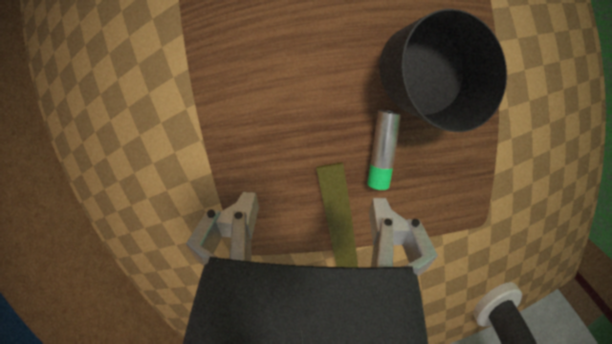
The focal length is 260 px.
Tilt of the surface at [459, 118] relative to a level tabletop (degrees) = 90°
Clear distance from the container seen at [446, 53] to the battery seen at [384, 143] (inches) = 0.2 in
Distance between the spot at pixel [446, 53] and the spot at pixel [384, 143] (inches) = 4.1 in
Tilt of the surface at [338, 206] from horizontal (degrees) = 0°
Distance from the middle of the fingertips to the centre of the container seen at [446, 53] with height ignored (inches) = 4.9 in
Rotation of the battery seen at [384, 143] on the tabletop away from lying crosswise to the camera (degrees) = 87°
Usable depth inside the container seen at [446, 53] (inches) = 2.6 in
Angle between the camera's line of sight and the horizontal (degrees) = 68°
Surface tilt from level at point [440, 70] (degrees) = 0°
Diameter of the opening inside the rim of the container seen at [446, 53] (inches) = 3.3 in
